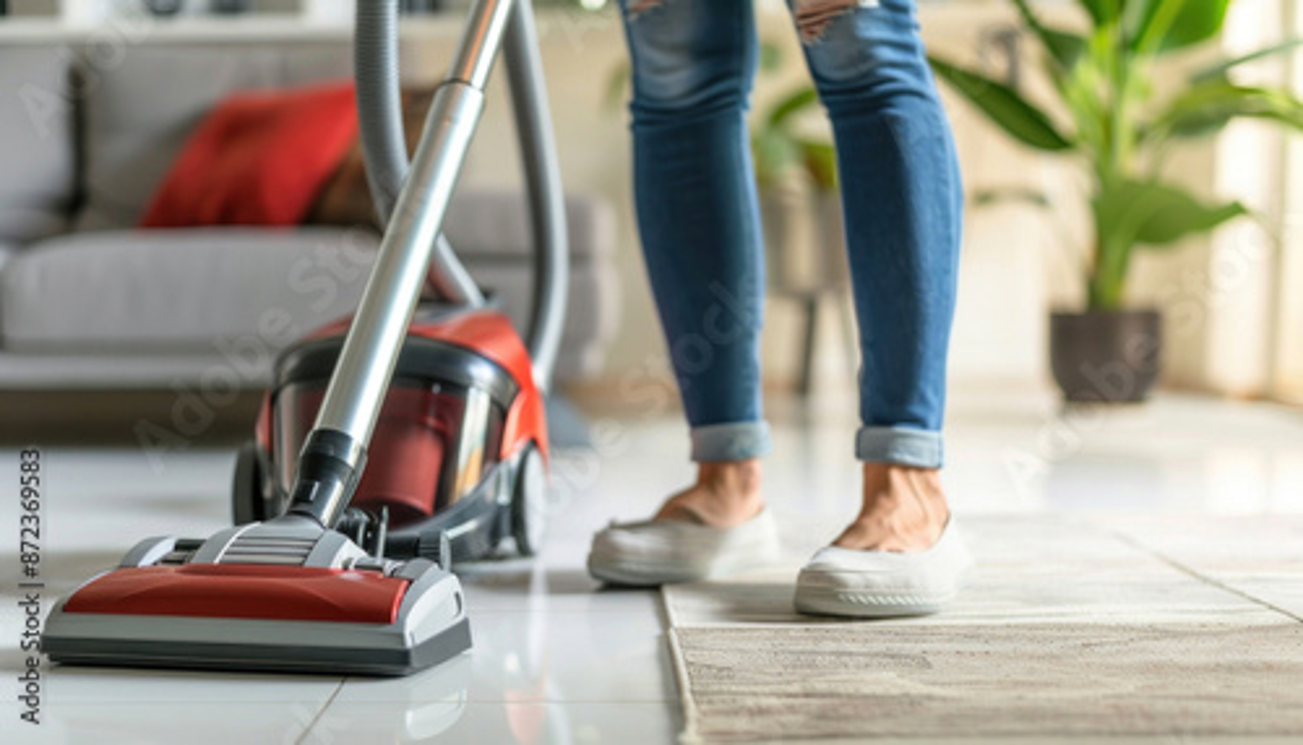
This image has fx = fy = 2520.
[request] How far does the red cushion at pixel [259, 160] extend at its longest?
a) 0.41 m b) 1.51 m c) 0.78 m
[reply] a
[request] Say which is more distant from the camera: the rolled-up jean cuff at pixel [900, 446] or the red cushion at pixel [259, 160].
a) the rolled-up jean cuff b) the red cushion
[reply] b
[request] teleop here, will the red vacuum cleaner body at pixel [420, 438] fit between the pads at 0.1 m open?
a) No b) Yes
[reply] a
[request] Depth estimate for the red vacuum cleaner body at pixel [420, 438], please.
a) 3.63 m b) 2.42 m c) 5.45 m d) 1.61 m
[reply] b
